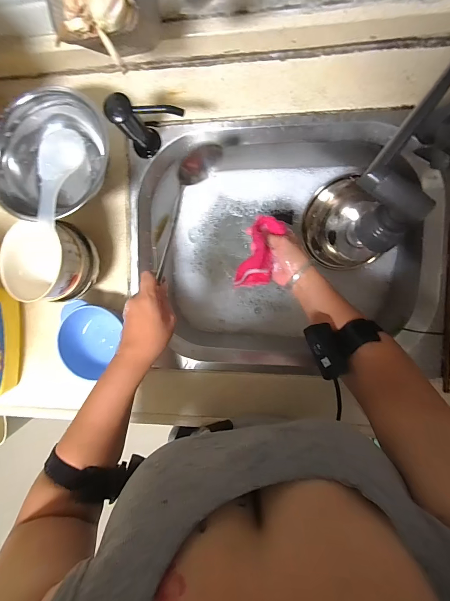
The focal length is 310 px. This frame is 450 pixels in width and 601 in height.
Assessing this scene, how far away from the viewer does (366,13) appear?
15.63 inches

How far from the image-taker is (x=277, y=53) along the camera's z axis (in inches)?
18.14

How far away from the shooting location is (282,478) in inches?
9.59

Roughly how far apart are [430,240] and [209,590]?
50.6 centimetres

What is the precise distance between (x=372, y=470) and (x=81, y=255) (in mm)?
425

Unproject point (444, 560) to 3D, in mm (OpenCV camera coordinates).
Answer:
(120, 143, 171)

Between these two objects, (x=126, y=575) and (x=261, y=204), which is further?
(x=261, y=204)

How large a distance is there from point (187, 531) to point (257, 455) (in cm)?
7.6

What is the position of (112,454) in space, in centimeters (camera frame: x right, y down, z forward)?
(-13.6, 18.6, 37.8)

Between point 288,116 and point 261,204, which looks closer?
point 288,116

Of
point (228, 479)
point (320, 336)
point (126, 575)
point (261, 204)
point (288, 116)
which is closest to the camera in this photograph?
point (126, 575)

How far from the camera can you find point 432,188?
46.4cm

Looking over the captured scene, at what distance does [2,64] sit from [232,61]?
38.4 cm

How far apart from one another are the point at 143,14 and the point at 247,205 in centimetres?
32.6

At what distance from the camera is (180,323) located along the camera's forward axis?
2.046 ft

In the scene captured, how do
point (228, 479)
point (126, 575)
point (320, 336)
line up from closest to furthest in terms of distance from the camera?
point (126, 575) < point (228, 479) < point (320, 336)

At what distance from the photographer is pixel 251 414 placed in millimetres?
504

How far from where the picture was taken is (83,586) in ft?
0.60

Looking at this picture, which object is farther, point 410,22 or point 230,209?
point 230,209

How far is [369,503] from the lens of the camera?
0.702 ft

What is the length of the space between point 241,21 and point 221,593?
601mm

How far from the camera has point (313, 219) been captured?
60.9 cm

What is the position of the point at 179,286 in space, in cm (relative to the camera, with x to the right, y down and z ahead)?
(-9.2, -2.8, 63.4)
